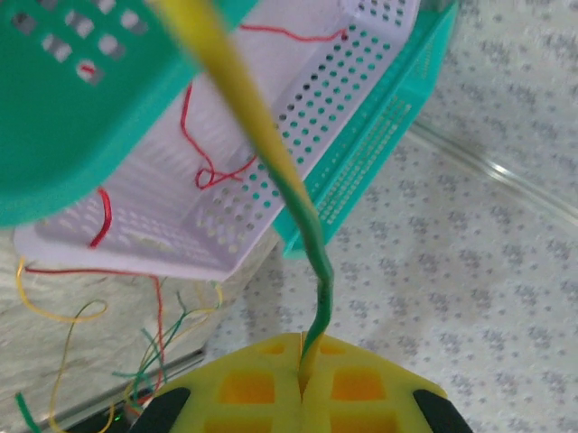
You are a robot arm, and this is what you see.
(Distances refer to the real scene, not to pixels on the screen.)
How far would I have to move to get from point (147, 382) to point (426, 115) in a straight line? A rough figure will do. 77 centimetres
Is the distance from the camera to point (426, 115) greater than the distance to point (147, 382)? Yes
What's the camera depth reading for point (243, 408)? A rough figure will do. 6 centimetres
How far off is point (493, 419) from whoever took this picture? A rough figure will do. 72 centimetres
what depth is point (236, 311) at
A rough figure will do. 85 centimetres
